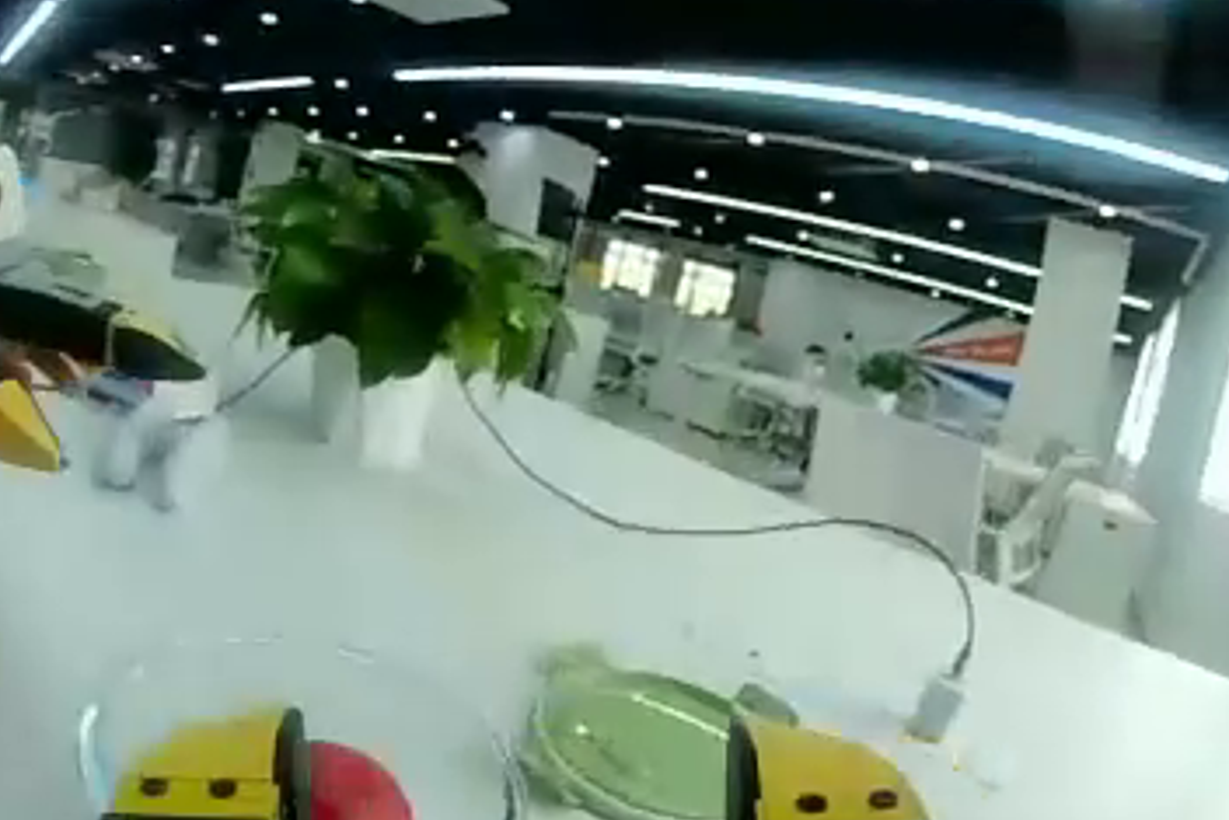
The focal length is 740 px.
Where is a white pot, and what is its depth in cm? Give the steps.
Position in the image: (378, 423)
Opposite edges: (310, 391), (425, 421)
Span in the image = √((425 − 310)² + (421 − 391)²) = 119 px
Actual span ≈ 13.4 cm
Depth = focal length × actual span ÷ span in the image = 740 × 13.4 ÷ 119 = 83.3 cm
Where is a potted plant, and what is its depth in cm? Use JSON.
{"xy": [385, 280], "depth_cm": 69.7}
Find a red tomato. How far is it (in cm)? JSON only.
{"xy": [361, 814], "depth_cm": 22.6}
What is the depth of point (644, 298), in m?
5.260
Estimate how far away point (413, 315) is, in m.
0.707
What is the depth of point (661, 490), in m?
1.027
